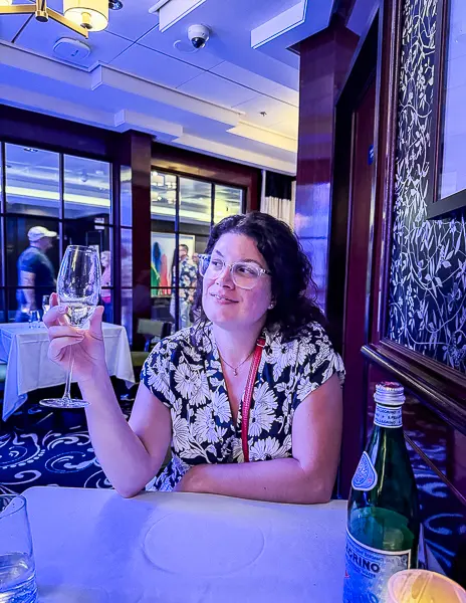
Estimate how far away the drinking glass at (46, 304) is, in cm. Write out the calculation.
Opposite edges: (46, 294), (44, 313)
Physical size ≈ 17.7 cm
Size in the image = √((46 - 44)² + (313 - 294)²) = 19 px
Focal length ≈ 410 px
Distance = focal length · physical size / size in the image = 410 · 17.7 / 19 = 381.9 cm
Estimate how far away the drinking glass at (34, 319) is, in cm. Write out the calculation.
Opposite edges: (34, 310), (34, 327)
Physical size ≈ 18.0 cm
Size in the image = 327 - 310 = 17 px
Distance = focal length · physical size / size in the image = 410 · 18.0 / 17 = 434.1 cm
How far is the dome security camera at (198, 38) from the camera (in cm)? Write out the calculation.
Opposite edges: (198, 24), (198, 49)
Physical size ≈ 16.7 cm
Size in the image = 49 - 24 = 25 px
Distance = focal length · physical size / size in the image = 410 · 16.7 / 25 = 273.9 cm
